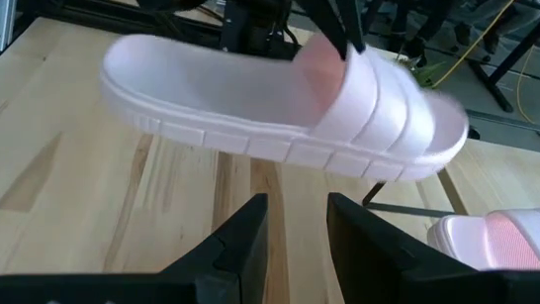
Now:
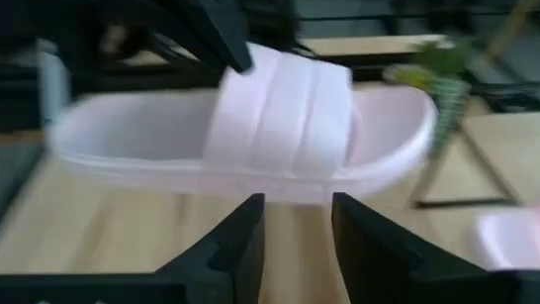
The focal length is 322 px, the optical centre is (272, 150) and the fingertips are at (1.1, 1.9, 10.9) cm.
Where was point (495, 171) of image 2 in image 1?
[448, 184]
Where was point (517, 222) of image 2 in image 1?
[468, 227]
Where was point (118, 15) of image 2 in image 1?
out of view
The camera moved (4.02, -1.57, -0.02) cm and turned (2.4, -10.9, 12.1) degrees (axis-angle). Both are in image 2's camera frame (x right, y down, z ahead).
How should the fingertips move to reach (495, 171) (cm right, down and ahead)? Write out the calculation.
Same point in image 1: (448, 184)
Lens distortion: small
With the camera's turn undone = (448, 184) rotated by (-2.4, 10.9, -12.1) degrees = (544, 153)
Disparity in x = 544 - 495 = 49 px
Pixels from centre = 544 - 272 = 272 px
Depth = (focal length * move right - pixels from centre * move ahead) / disparity = (322 * 4.02 - 272 * (-0.02)) / 49 = (1294.44 - (-5.44)) / 49 = 1299.88 / 49 = 26.5 cm
Right of the camera ~ 18.5 cm
Down from the camera ~ 1.7 cm
Offset = (right, down, depth) - fingertips = (18.5, 1.7, 26.5) - (1.1, 1.9, 10.9) = (17.4, -0.2, 15.6) cm
Between the fingers? no
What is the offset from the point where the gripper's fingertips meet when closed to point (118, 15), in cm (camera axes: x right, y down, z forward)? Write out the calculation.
Same point in image 1: out of view, so can't triangulate
Estimated depth ~ 16.4 cm
Right of the camera ~ -8.0 cm
Down from the camera ~ -7.0 cm
Offset = (right, down, depth) - fingertips = (-8.0, -7.0, 16.4) - (1.1, 1.9, 10.9) = (-9.1, -8.9, 5.5) cm
Between the fingers? no
